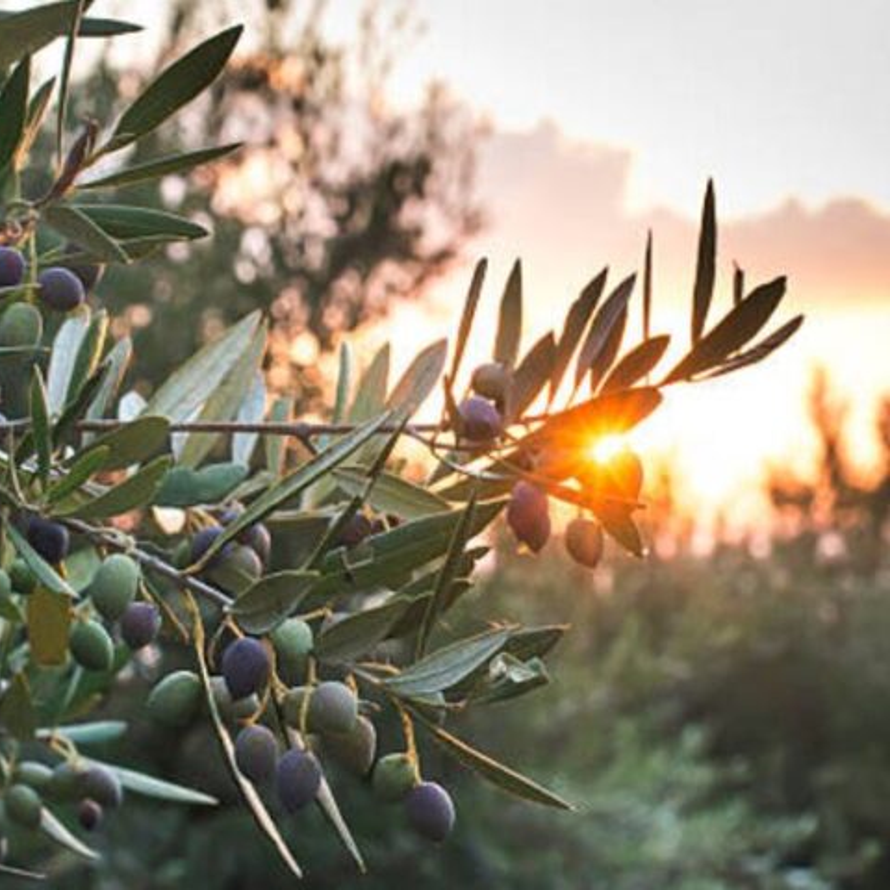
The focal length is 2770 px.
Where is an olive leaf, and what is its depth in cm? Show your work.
Position in the image: (705, 264)
Endpoints: (698, 342), (711, 180)
Apparent size = √((711 - 698)² + (342 - 180)²) = 163 px
Real size ≈ 4.6 cm
Distance from the camera = focal length · real size / apparent size = 2770 · 4.6 / 163 = 78.2 cm
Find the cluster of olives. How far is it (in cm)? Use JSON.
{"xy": [34, 800], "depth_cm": 99.9}
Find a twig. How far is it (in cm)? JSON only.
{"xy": [67, 521], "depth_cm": 80.9}
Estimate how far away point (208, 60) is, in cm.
77.6
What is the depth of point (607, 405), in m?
0.78
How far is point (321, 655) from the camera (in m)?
0.79
